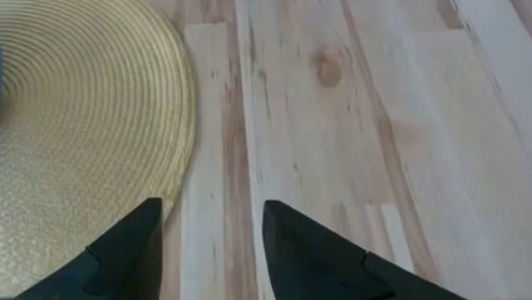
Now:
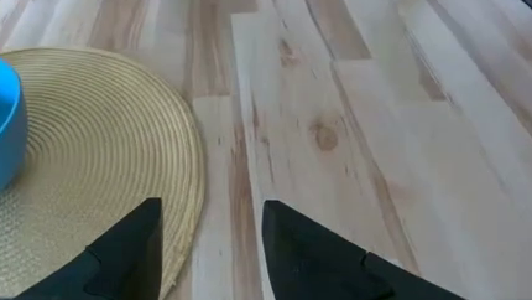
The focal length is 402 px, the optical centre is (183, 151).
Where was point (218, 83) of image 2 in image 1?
[213, 8]
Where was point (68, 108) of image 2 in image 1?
[48, 37]
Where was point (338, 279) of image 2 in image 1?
on the gripper
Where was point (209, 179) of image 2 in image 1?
[201, 116]
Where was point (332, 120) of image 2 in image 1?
[336, 52]
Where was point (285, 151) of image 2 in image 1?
[283, 87]
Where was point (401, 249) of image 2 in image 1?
[401, 197]
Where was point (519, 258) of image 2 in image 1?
[522, 203]
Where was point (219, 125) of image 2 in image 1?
[213, 57]
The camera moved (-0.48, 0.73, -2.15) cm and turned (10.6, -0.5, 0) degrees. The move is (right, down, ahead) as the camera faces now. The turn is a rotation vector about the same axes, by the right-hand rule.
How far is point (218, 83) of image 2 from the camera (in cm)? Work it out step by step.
Match in image 1: (213, 8)
Lens distortion: small
Without the rotation = (213, 8) rotated by (-10.6, 0.5, 0) degrees = (215, 87)
Parallax in y = 87 - 83 = 4 px, too small to triangulate
Depth ≈ 38.5 cm
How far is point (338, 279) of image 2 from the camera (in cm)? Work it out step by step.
Match in image 1: it moves with the camera, so can't triangulate
Depth ≈ 6.8 cm
